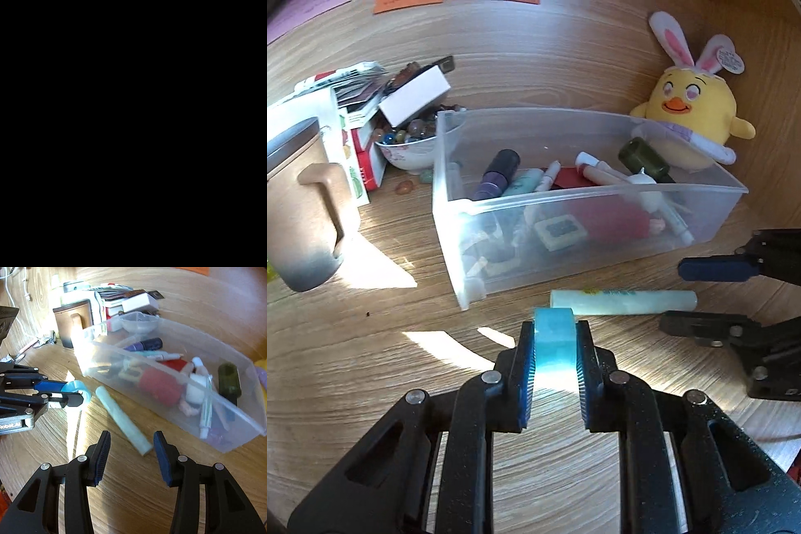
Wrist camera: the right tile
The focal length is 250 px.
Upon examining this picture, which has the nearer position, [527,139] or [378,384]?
[378,384]

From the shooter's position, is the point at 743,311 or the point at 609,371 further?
the point at 743,311

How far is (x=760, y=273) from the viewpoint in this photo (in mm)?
118

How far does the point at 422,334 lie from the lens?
0.142 meters

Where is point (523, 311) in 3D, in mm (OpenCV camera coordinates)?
(-7, 28, 160)

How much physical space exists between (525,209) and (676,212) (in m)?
0.118

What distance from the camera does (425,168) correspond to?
0.798ft

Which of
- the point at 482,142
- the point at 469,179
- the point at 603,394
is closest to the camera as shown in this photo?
the point at 603,394

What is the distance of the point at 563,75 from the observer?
288mm

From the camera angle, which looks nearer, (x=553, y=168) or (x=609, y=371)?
(x=609, y=371)

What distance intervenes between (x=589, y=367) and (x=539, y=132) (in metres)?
0.234

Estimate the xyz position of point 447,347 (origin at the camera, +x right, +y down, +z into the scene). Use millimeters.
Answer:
(-52, 47, 139)

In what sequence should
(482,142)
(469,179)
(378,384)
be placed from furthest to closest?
(469,179) > (482,142) > (378,384)

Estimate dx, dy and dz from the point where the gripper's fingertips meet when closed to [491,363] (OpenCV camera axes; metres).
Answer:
(-0.036, 0.021, 0.005)

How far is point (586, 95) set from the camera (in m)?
0.324

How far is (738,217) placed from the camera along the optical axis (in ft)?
0.890

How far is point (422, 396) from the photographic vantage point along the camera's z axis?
0.070 meters

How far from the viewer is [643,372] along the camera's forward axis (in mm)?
135

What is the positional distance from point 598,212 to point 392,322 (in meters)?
0.145

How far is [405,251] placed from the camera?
0.185 metres

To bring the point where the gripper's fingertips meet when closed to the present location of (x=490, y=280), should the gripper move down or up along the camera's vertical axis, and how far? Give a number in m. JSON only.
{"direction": "up", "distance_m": 0.027}

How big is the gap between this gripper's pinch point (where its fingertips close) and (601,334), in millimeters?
39

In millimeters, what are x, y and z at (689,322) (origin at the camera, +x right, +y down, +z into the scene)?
(87, 32, 120)

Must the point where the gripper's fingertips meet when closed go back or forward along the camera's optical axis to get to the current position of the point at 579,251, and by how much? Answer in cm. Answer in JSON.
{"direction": "forward", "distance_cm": 2.9}

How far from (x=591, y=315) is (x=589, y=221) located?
6.2cm

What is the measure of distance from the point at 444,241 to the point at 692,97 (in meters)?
0.368

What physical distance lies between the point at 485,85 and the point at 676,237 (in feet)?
0.975
